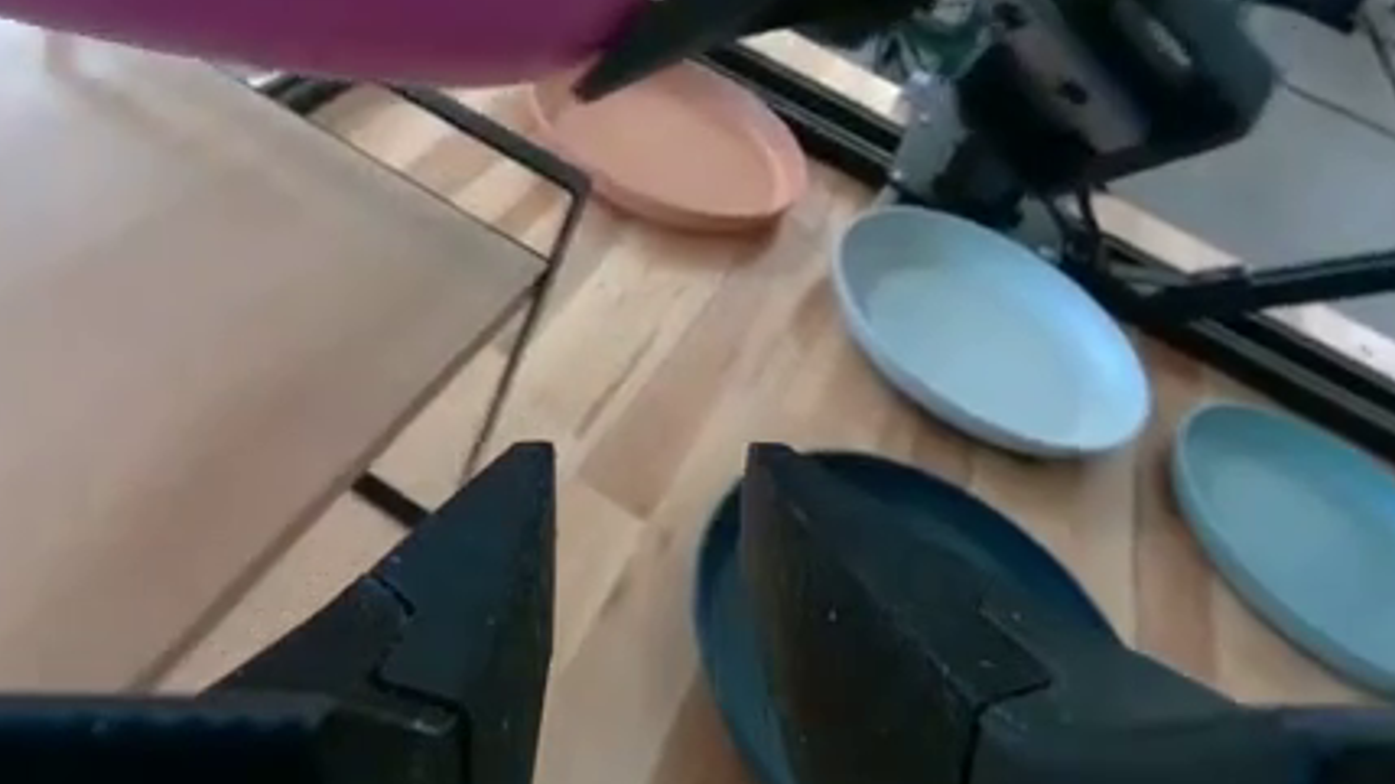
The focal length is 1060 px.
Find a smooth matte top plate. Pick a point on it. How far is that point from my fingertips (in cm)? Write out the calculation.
Where the fingertips would meet: pixel (663, 493), depth: about 11.0 cm
Smooth matte top plate: pixel (983, 330), depth: about 64.2 cm
Forward = object depth - fingertip depth = 64.2 - 11.0 = 53.2 cm
Right of the fingertips: about 24.5 cm
Down from the fingertips: about -0.6 cm
Straight-line distance = sqrt(forward^2 + right^2 + down^2) = sqrt(53.2^2 + 24.5^2 + (-0.6)^2) = 58.6 cm
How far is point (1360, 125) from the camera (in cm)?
394.1
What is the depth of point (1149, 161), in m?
0.20
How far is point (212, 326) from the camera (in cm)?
26.4
